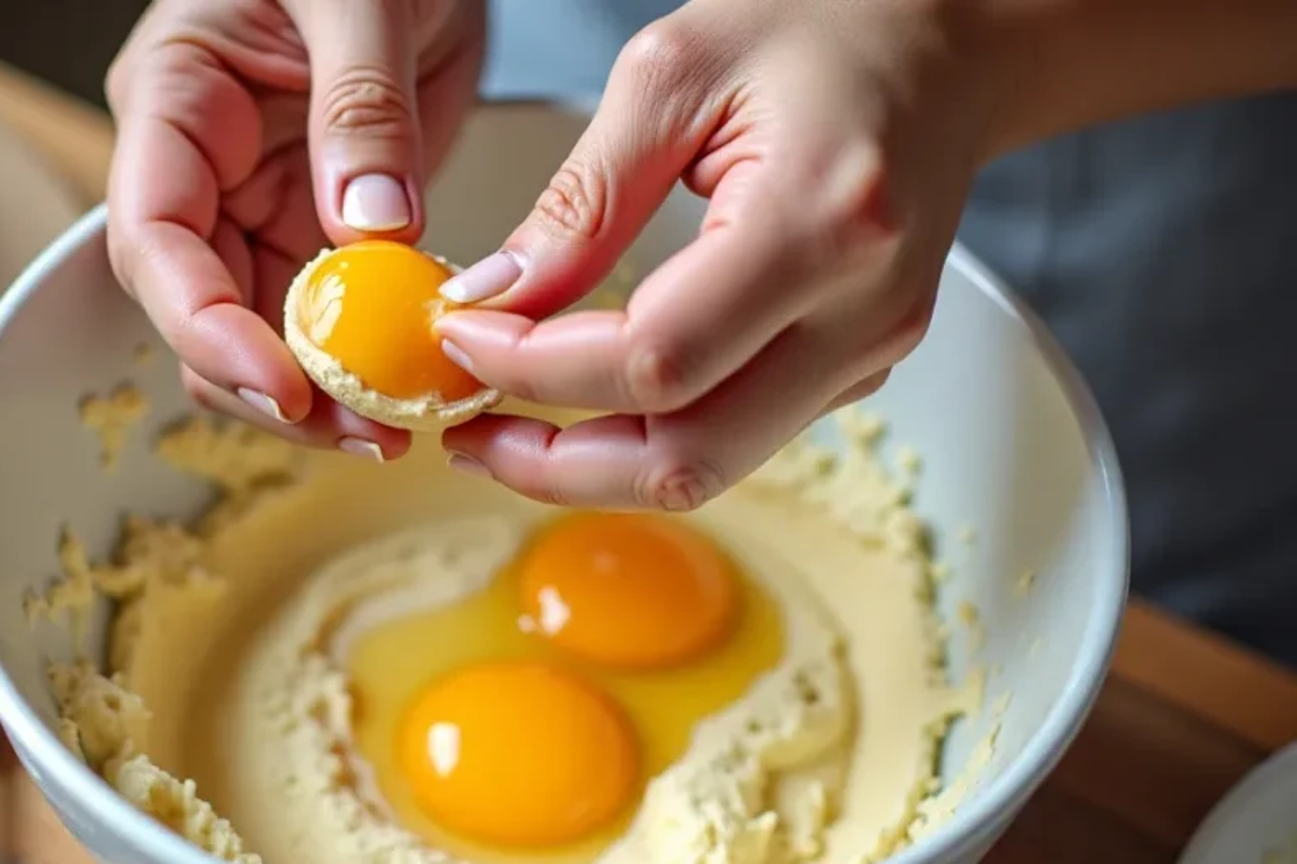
Edge to edge, the cracked eggshell half spans 4cm.
